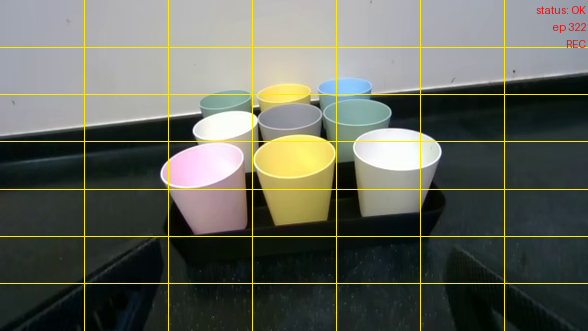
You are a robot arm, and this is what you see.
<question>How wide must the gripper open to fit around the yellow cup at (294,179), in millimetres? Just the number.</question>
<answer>63</answer>
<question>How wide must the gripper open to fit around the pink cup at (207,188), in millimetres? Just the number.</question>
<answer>68</answer>
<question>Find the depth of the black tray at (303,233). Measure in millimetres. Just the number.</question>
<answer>267</answer>
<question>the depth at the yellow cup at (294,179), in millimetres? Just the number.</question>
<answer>241</answer>
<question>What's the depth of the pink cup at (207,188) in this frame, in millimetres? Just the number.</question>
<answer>247</answer>
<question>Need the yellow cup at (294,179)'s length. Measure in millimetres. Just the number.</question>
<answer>89</answer>
